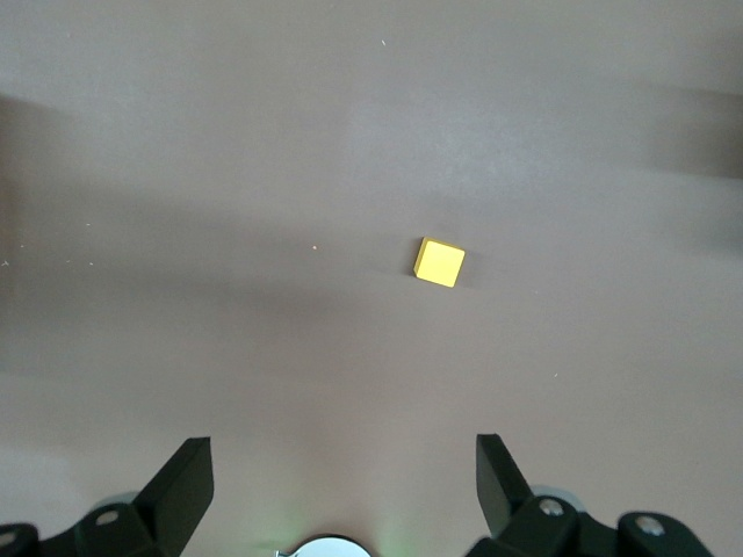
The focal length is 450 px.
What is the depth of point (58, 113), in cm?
58.3
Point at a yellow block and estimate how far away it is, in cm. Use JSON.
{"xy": [439, 260], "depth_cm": 56.6}
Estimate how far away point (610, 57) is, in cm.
55.5
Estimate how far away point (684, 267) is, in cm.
61.0
